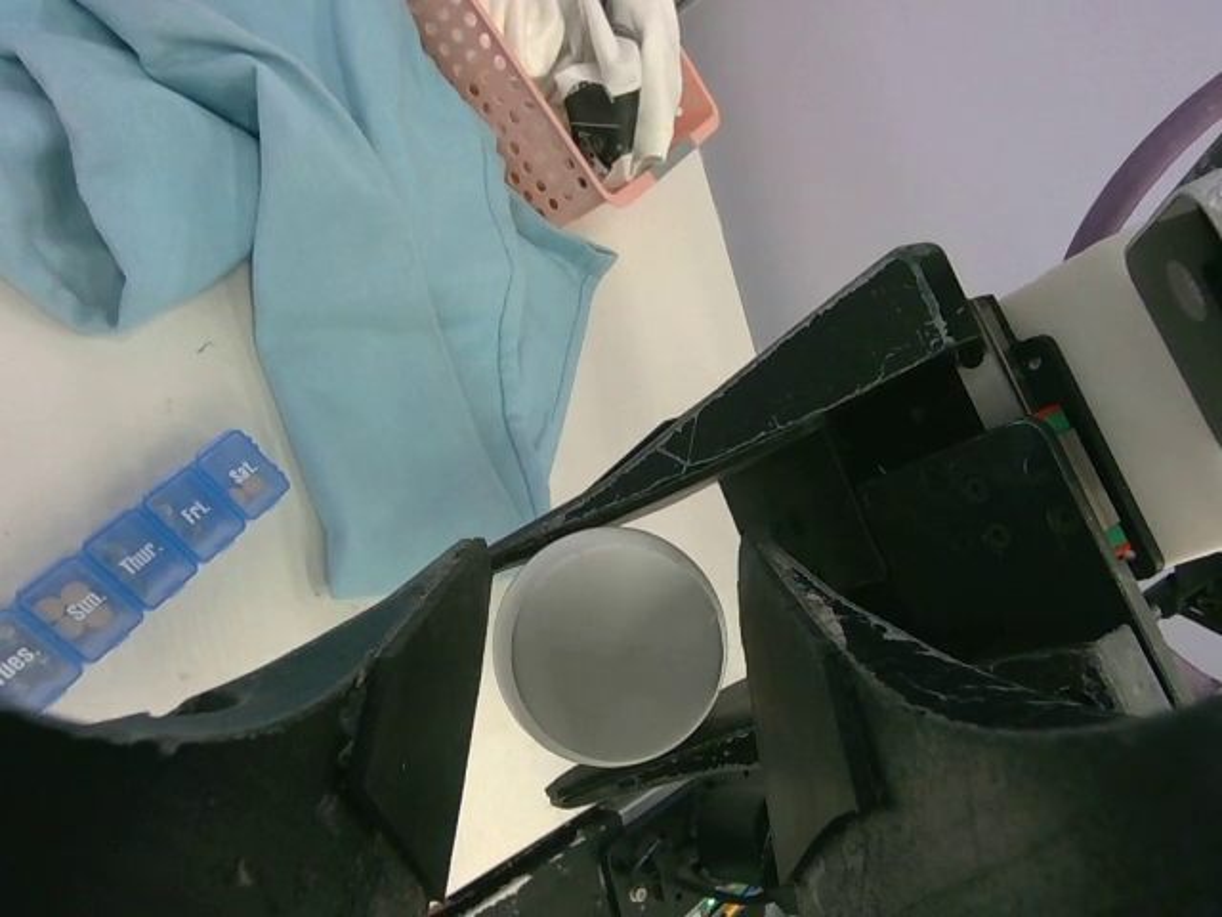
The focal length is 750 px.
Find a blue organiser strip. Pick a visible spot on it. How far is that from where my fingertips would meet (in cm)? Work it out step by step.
Where the fingertips would meet: at (610, 553), depth ≈ 14.9 cm
Blue organiser strip: at (90, 600), depth ≈ 29.7 cm
Ahead = object depth − fingertip depth = 29.7 − 14.9 = 14.8 cm
Right of the fingertips ≈ -21.2 cm
Down from the fingertips ≈ 3.9 cm
Total distance = √(ahead² + right² + down²) = √(14.8² + (-21.2)² + 3.9²) = 26.1 cm
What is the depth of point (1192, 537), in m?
0.132
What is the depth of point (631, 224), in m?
0.642
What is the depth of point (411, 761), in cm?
8.9
